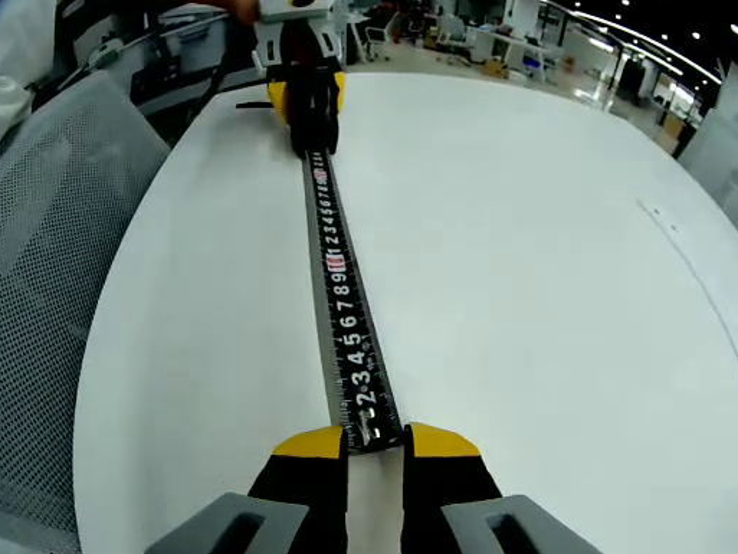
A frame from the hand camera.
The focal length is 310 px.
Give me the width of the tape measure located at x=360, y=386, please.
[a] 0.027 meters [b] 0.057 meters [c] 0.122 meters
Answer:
a
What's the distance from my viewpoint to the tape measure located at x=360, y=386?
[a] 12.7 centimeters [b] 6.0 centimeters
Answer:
a
